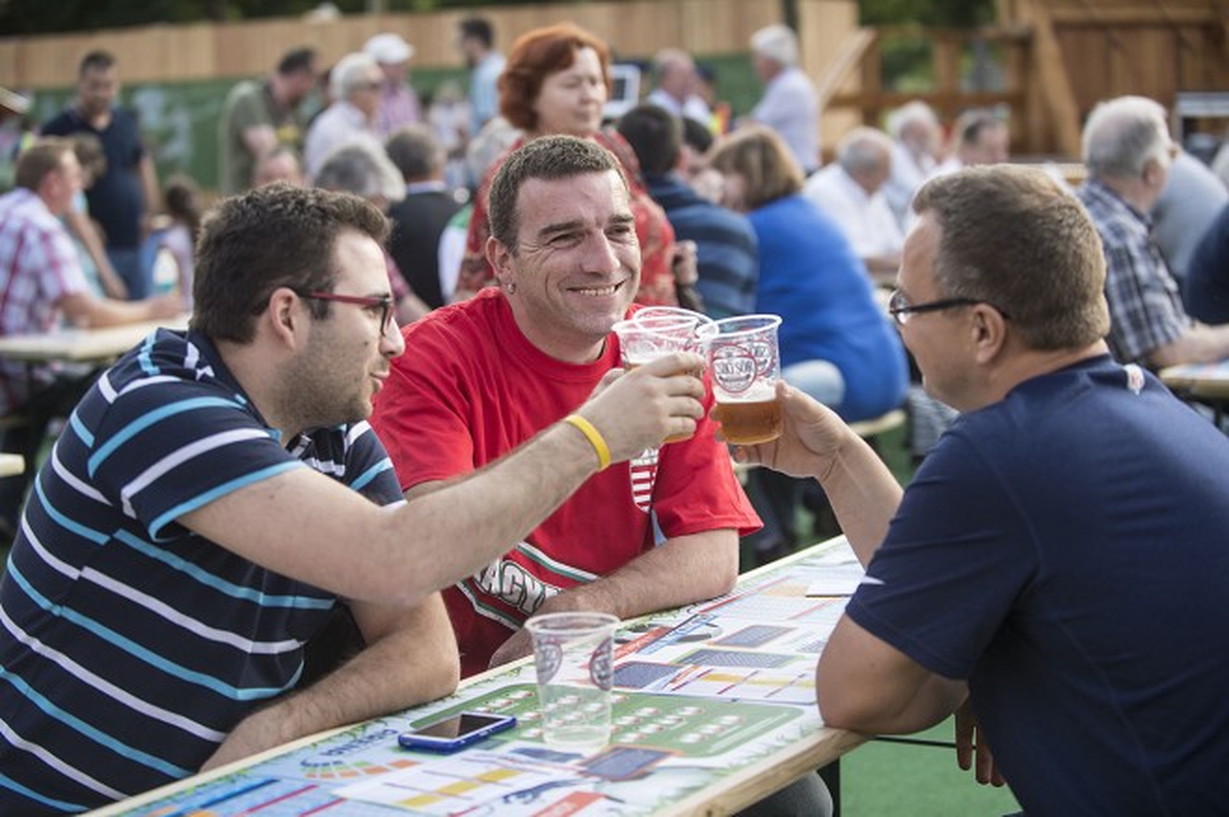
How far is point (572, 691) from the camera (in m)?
2.117
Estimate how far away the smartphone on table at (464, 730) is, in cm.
221.3
